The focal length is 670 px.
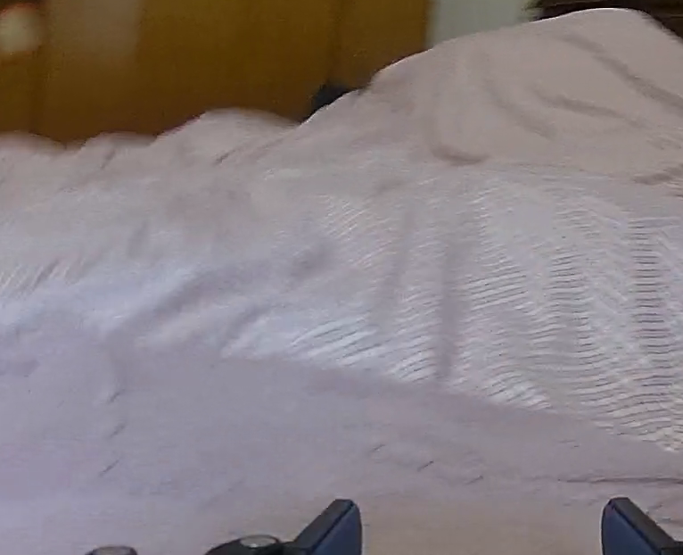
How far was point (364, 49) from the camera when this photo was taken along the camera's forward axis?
125.51 inches

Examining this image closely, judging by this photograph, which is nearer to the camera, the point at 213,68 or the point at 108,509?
the point at 108,509

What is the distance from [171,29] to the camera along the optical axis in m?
2.89

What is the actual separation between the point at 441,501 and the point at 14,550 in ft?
0.53

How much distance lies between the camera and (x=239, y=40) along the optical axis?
9.819 feet

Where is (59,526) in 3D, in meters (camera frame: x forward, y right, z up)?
(0.218, -0.107, -0.085)

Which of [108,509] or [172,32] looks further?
[172,32]

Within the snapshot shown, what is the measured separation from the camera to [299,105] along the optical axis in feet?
10.33

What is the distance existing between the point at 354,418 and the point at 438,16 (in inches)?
130.31

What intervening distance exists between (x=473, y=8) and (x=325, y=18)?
2.308ft

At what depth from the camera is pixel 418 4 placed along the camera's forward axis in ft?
10.59

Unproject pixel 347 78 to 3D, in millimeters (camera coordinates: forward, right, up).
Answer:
(3188, 0, 978)

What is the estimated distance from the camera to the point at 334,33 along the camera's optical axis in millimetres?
3126

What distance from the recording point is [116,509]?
231mm

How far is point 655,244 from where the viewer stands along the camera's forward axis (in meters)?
0.48

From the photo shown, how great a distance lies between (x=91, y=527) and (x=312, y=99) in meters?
3.04

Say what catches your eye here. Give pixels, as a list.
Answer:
- pink ribbed bedspread [471,266]
